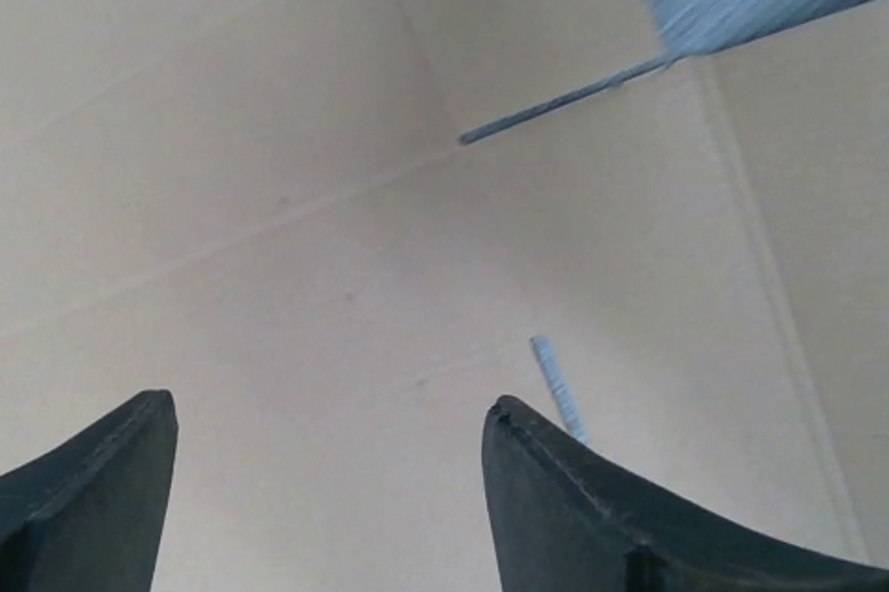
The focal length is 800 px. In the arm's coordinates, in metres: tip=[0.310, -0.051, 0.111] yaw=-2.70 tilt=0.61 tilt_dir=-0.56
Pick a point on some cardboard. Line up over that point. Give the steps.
Cardboard: at (305, 233)
Spot straight below the gripper: (446, 264)
Gap right in the image: about -0.045 m
Gap up in the image: about 0.005 m
Image right, in the arm's axes = (cos(yaw), sin(yaw)) = (cos(-2.70), sin(-2.70)) = (-0.904, -0.427)
Image up, in the arm's axes = (-sin(yaw), cos(yaw)) = (0.427, -0.904)
Move = gap right * image right + gap up * image up = -0.045 * (-0.904, -0.427) + 0.005 * (0.427, -0.904) = (0.043, 0.015) m
Goal = tip + move = (0.310, -0.051) + (0.043, 0.015) = (0.353, -0.036) m
Length of the move = sqrt(0.043^2 + 0.015^2) = 0.046 m
Lined up to begin with (within 0.02 m)? 0.046 >= 0.02, so no
